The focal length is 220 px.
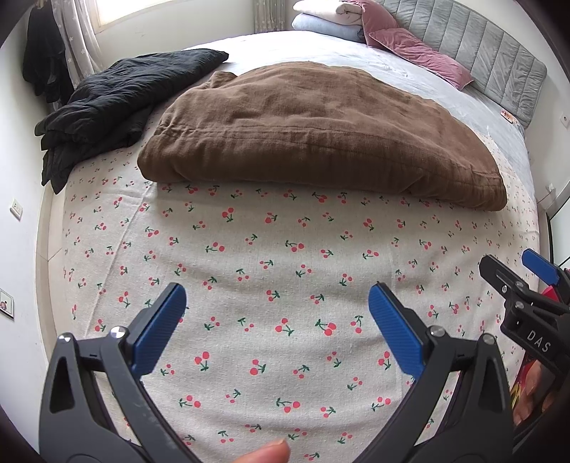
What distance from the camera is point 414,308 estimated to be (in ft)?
0.550

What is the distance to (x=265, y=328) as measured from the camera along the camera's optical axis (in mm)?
166

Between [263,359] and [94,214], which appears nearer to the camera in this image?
[263,359]

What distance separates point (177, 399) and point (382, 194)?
12.00 inches

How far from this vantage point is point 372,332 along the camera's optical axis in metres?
0.158

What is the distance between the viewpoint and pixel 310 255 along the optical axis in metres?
0.203

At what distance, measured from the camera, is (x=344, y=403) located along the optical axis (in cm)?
12.6

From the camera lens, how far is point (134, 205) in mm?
235

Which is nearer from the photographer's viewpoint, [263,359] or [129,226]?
[263,359]

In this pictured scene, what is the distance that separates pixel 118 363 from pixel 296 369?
0.453ft

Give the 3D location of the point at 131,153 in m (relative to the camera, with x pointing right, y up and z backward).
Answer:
(-0.253, 0.127, -0.305)

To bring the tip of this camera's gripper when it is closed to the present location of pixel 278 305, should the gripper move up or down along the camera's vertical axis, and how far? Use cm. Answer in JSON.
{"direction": "down", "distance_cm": 3.2}

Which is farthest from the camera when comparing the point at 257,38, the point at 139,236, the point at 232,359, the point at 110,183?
the point at 257,38

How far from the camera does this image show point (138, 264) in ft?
0.624

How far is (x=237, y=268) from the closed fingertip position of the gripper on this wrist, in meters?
0.074

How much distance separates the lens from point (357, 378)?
0.137 meters

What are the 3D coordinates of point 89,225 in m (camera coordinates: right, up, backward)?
(-0.249, 0.002, -0.212)

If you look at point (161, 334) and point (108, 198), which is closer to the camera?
point (161, 334)

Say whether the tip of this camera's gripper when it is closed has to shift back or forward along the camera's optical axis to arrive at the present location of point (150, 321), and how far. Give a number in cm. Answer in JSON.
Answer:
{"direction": "back", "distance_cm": 5.6}

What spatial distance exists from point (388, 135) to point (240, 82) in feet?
1.021

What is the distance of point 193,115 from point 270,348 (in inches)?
11.93

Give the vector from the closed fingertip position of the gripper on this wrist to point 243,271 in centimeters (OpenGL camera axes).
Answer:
(-3.0, -0.6, -6.4)

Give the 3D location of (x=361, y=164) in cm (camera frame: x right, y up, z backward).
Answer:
(9.6, 7.1, -23.0)

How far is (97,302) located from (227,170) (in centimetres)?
20.7

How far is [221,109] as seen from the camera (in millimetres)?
277

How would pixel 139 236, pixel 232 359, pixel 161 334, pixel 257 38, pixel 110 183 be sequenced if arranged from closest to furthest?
pixel 161 334 → pixel 232 359 → pixel 139 236 → pixel 110 183 → pixel 257 38

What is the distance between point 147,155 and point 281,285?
0.718 ft
